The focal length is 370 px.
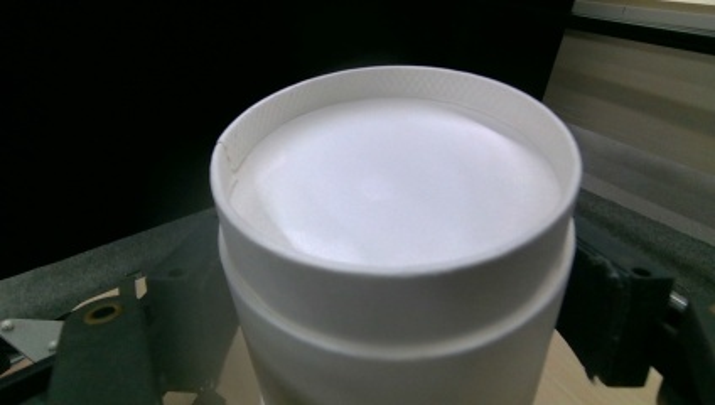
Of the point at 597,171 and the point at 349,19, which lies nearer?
the point at 349,19

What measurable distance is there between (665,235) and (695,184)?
226mm

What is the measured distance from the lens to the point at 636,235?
1.52 m

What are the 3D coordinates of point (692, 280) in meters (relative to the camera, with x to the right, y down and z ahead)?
(1.232, 0.284, 1.332)

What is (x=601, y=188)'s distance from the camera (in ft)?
5.74

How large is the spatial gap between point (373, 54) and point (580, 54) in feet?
3.08

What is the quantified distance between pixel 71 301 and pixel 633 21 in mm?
2062

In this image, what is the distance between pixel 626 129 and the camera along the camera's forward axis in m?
1.36

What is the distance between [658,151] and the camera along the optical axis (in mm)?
1297

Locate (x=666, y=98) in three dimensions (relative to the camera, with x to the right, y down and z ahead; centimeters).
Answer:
(105.7, -35.5, 123.3)

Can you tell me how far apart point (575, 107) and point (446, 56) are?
0.76 meters

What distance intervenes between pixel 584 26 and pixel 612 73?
1.423 ft

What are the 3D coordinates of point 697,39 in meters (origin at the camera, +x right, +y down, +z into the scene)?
(0.791, -0.379, 0.845)

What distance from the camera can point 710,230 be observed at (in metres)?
1.43

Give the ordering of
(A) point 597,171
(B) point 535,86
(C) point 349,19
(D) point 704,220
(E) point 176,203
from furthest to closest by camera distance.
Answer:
(A) point 597,171
(D) point 704,220
(B) point 535,86
(E) point 176,203
(C) point 349,19

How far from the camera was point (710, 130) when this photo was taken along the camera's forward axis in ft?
3.82

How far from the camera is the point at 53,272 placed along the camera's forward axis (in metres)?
1.50

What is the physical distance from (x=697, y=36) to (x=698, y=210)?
924mm

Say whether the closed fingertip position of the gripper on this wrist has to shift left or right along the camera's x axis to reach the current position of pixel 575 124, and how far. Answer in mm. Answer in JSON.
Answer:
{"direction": "right", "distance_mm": 910}

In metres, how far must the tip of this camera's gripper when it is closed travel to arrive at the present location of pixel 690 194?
1.89

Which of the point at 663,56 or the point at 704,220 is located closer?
the point at 663,56

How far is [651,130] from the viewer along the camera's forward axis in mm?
1299

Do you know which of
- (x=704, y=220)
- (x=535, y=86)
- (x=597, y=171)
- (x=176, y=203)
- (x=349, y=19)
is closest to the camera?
(x=349, y=19)

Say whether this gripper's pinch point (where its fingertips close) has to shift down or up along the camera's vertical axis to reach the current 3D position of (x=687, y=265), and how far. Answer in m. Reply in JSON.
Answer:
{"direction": "down", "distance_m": 0.230}

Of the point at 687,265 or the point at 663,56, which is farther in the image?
the point at 687,265

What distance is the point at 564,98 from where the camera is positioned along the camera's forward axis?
1.53 metres

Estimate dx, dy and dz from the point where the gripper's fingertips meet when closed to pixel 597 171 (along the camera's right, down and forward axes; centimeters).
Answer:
(115.4, -16.2, 163.6)
